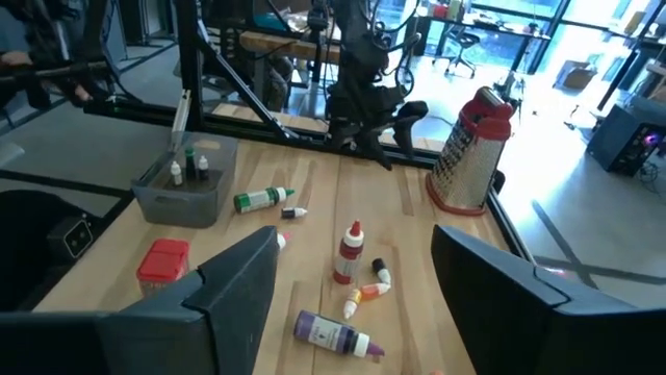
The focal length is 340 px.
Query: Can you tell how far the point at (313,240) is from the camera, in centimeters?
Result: 60.3
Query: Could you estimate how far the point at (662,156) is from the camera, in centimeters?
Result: 284.5
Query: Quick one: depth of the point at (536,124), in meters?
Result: 3.649
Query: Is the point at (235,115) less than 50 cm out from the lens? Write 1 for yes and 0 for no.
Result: 0
